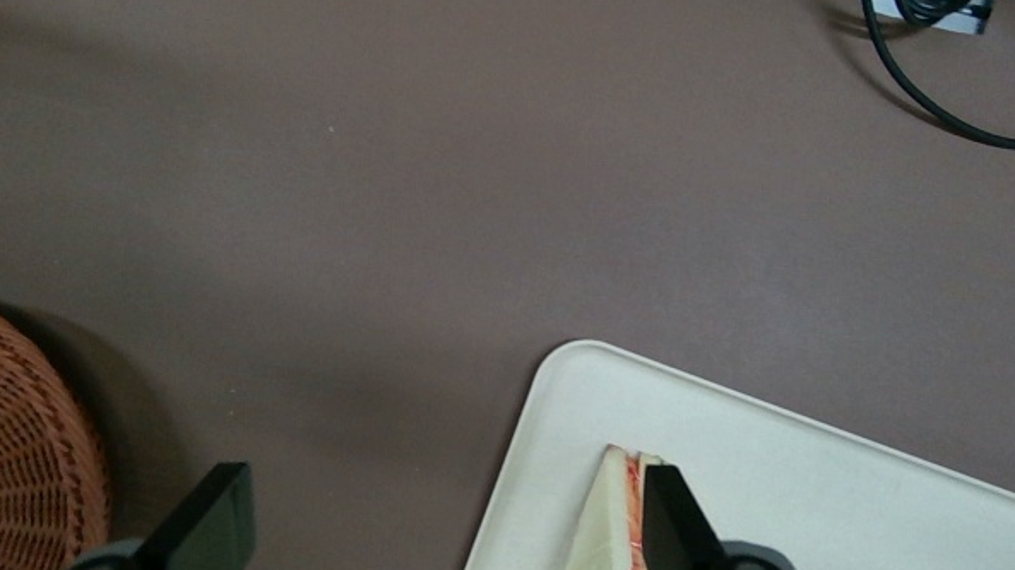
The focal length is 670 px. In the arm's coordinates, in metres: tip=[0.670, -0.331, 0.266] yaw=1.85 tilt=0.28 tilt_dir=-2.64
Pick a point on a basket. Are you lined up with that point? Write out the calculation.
Basket: pixel (19, 442)
Going straight down, the gripper lands at: (507, 385)
Offset right in the picture: about -0.310 m
Offset up in the picture: about -0.034 m
Picture right, in the arm's axes = (cos(yaw), sin(yaw)) = (cos(1.85), sin(1.85)) = (-0.276, 0.961)
Picture up, in the arm's axes = (-sin(yaw), cos(yaw)) = (-0.961, -0.276)
Move = offset right * picture right + offset up * picture up = -0.310 * (-0.276, 0.961) + (-0.034) * (-0.961, -0.276) = (0.118, -0.289) m
New position = tip + move = (0.670, -0.331) + (0.118, -0.289) = (0.788, -0.620) m
Length of the move = sqrt(0.118^2 + (-0.289)^2) = 0.312 m
Lined up (within 0.02 m)? 0.312 >= 0.02, so no
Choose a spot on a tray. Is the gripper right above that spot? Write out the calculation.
Tray: pixel (807, 475)
Going straight down, the gripper lands at: (507, 385)
Offset right in the picture: about 0.183 m
Offset up in the picture: about -0.056 m
Picture right, in the arm's axes = (cos(yaw), sin(yaw)) = (cos(1.85), sin(1.85)) = (-0.276, 0.961)
Picture up, in the arm's axes = (-sin(yaw), cos(yaw)) = (-0.961, -0.276)
Move = offset right * picture right + offset up * picture up = 0.183 * (-0.276, 0.961) + (-0.056) * (-0.961, -0.276) = (0.003, 0.191) m
New position = tip + move = (0.670, -0.331) + (0.003, 0.191) = (0.673, -0.140) m
Length of the move = sqrt(0.003^2 + 0.191^2) = 0.191 m
Lined up (within 0.02 m)? 0.191 >= 0.02, so no
